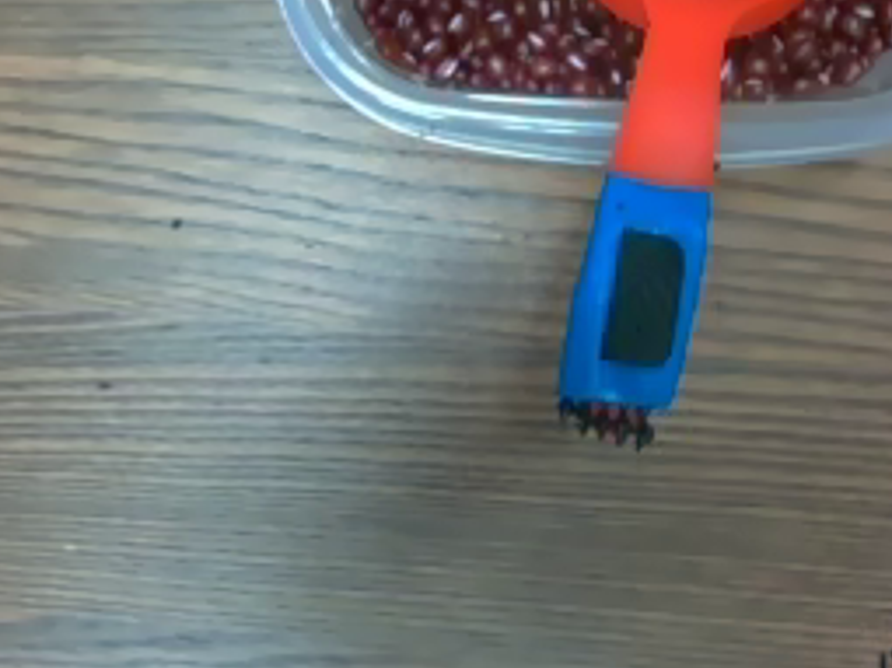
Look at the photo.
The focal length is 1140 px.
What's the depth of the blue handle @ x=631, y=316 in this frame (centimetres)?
22 cm
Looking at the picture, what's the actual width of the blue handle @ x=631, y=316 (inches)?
1 in
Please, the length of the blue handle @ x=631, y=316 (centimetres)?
4 cm
